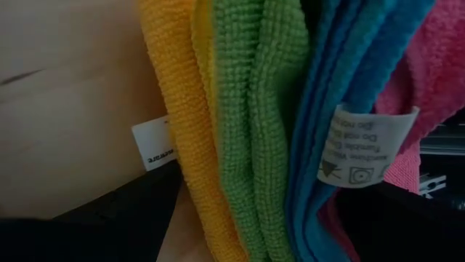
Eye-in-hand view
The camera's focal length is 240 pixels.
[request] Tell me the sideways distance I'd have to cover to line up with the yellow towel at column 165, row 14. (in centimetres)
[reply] left 3.1
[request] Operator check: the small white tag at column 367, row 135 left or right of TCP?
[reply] right
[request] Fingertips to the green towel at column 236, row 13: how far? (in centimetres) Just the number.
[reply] 7.1
